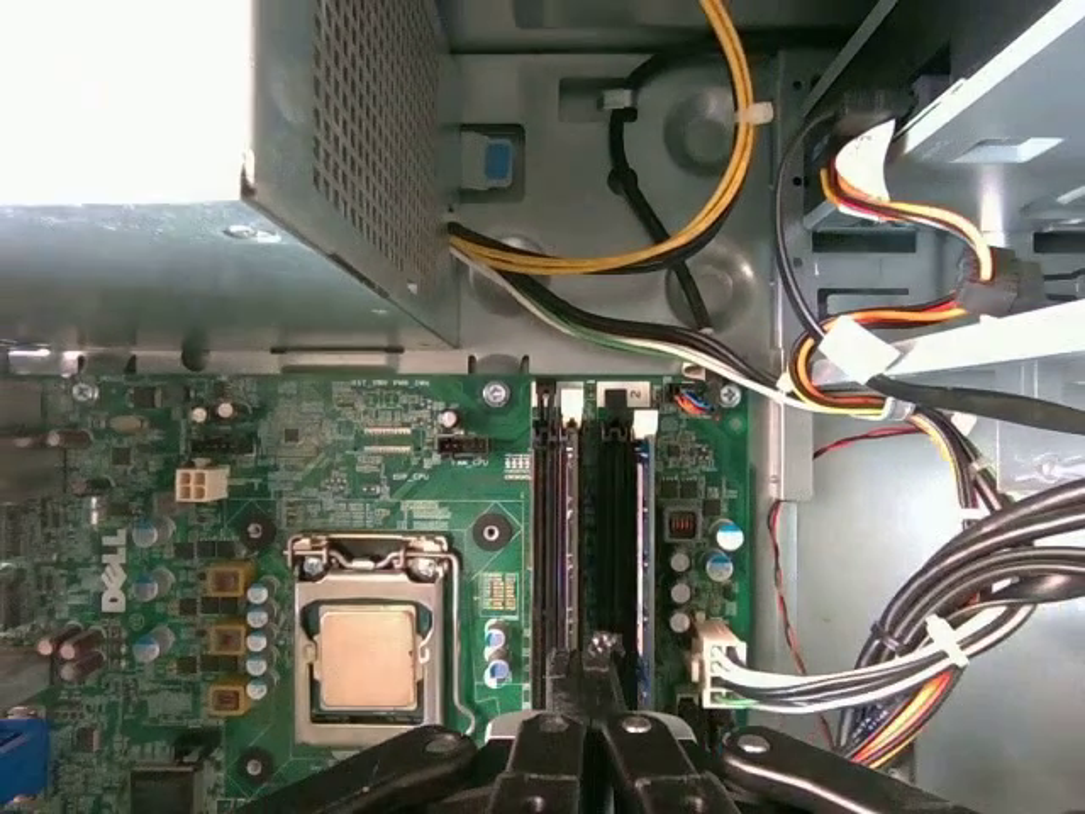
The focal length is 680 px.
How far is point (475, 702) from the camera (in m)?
0.209
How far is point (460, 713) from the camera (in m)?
0.209
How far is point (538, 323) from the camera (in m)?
0.219
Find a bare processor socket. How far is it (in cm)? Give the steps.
Position in the image: (365, 652)
Edges: (367, 606), (367, 711)
Apparent span = 711 - 606 = 105 px
Actual span: about 3.2 cm
Depth = focal length * actual span / apparent span = 680 * 3.2 / 105 = 20.7 cm
